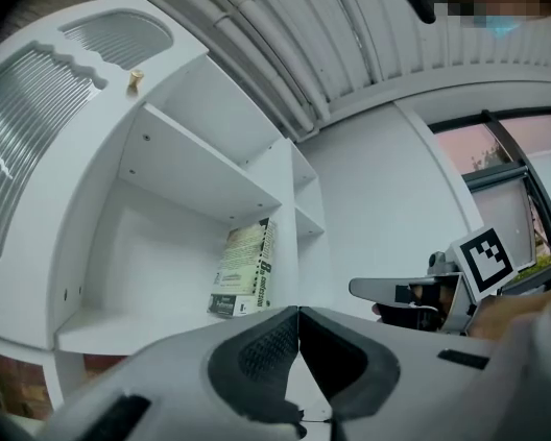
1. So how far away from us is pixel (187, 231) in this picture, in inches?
17.5 in or so.
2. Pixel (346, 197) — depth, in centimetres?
It's roughly 102.5 cm from the lens.
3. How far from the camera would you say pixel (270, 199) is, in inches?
17.2 in, roughly.
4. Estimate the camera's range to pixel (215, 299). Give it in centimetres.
I'd estimate 36.9 cm.
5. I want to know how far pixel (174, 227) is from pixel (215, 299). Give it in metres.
Around 0.228 m.
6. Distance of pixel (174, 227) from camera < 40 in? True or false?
True
